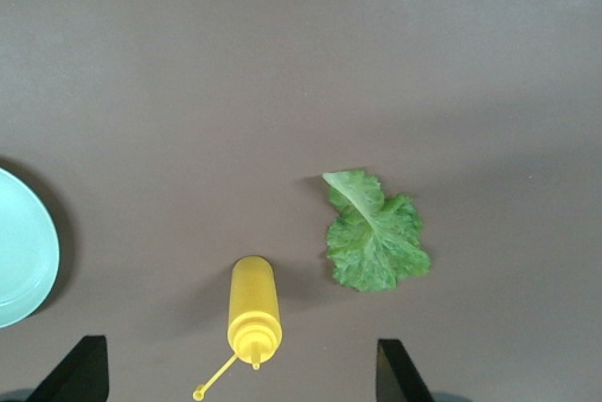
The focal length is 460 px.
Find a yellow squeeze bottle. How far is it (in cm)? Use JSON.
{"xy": [254, 333], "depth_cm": 38.7}
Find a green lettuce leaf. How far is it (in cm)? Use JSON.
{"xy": [375, 251], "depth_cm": 52.1}
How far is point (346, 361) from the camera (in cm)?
56.8
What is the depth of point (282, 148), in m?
0.503
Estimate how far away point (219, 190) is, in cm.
51.0
